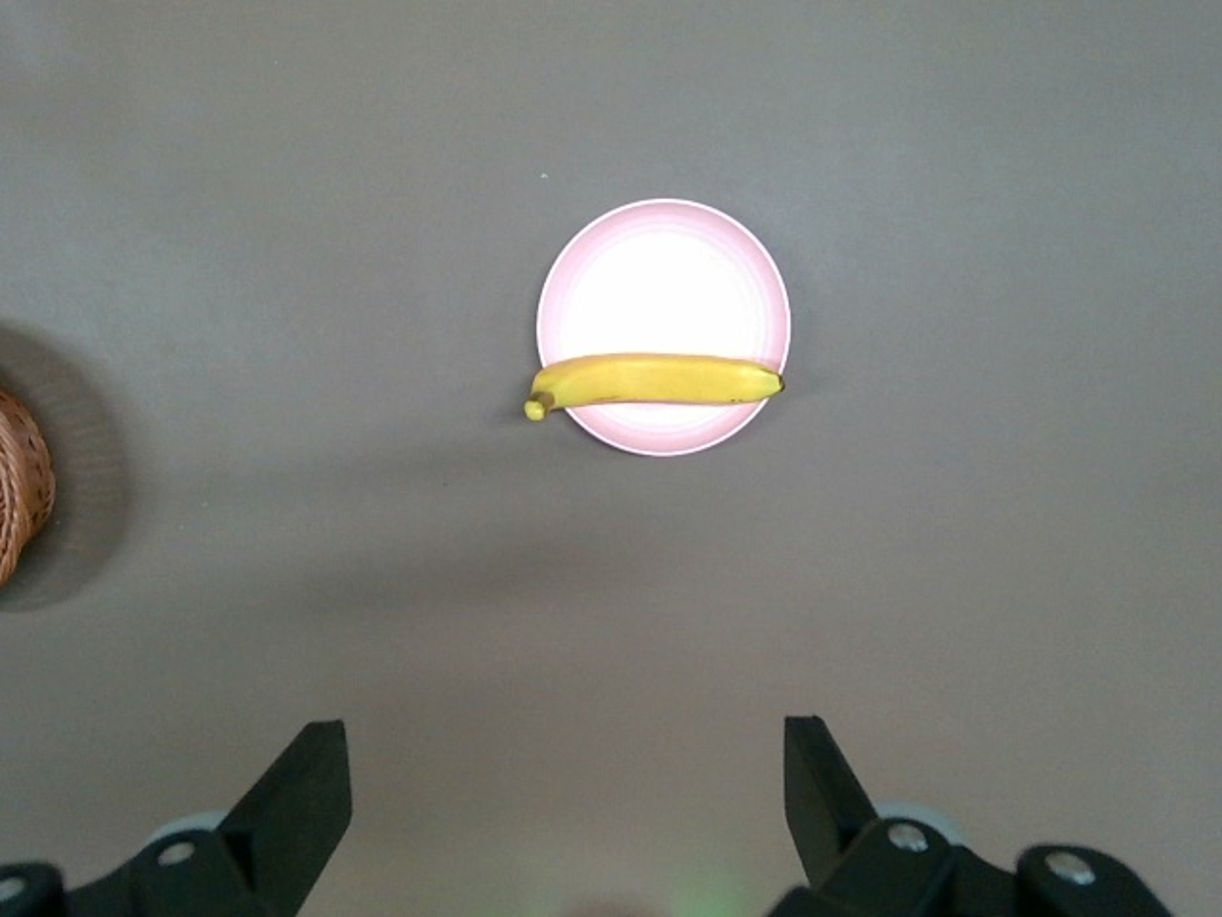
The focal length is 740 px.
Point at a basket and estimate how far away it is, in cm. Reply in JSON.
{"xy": [27, 482], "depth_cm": 56.8}
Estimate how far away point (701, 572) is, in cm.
63.1
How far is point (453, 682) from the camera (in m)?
0.65
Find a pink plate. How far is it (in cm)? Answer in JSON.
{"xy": [663, 276], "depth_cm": 57.9}
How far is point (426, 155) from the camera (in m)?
0.57
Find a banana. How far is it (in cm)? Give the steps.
Position in the image: (604, 377)
Edge pixels: (531, 390), (769, 370)
Apparent size = sqrt((769 - 531)^2 + (390 - 370)^2) = 239 px
Real size: about 18.3 cm
Distance from the camera = focal length * real size / apparent size = 740 * 18.3 / 239 = 56.7 cm
